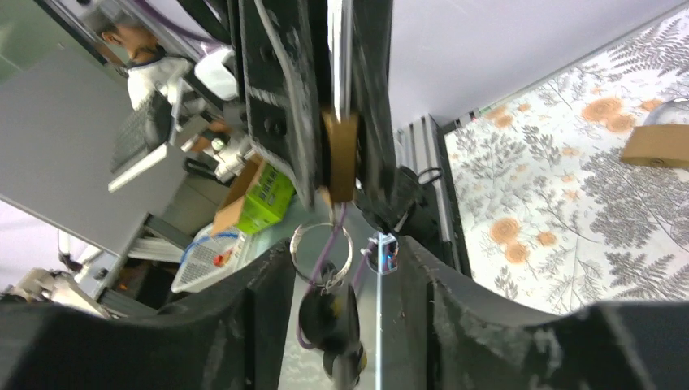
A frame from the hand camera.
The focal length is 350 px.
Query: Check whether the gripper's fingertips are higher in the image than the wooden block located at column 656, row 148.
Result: No.
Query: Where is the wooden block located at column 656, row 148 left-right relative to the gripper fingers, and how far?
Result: Right: 0.346 m.
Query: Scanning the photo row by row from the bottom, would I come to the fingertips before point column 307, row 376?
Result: No.
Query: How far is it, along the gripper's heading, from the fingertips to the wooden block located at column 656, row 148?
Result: 0.212 m.
